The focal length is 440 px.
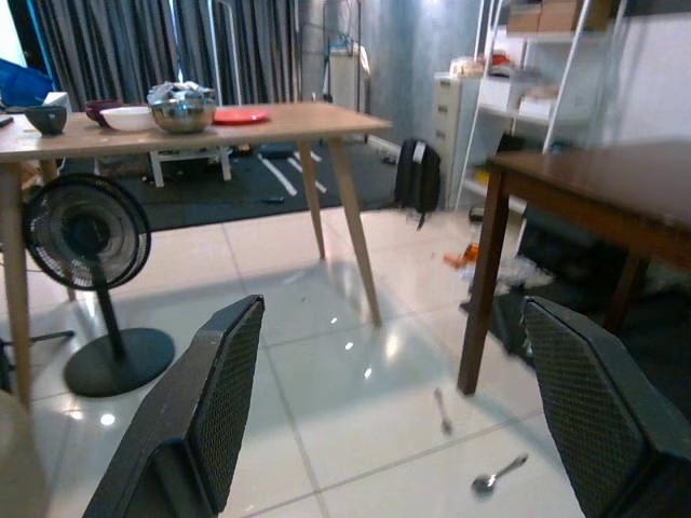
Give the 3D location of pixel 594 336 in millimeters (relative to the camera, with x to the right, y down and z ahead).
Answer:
(49, 16, 86)

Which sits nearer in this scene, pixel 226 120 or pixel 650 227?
pixel 650 227

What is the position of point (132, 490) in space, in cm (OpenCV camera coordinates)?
(-3.0, 3.3, 6.0)

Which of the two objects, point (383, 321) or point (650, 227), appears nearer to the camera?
point (650, 227)

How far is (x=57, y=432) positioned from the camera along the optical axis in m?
1.066

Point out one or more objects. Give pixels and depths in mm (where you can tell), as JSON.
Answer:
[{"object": "white tile floor", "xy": [357, 399]}, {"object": "red plate", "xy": [240, 113], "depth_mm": 1285}, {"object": "spoon", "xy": [499, 475], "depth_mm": 983}, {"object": "light wooden table", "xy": [280, 120]}]

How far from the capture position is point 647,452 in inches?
2.57

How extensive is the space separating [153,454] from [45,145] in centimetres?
111.8

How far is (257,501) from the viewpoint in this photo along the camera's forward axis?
0.934 metres

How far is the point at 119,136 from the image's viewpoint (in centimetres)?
103.3

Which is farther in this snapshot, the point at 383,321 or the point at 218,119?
the point at 383,321

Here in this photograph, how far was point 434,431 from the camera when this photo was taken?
1095 mm

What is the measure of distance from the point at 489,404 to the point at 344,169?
77.7cm

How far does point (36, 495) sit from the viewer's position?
83.6 cm

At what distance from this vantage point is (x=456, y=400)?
46.37 inches

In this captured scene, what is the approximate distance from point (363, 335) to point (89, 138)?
948 millimetres

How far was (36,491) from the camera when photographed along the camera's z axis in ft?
2.754

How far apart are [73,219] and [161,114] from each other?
0.347 meters
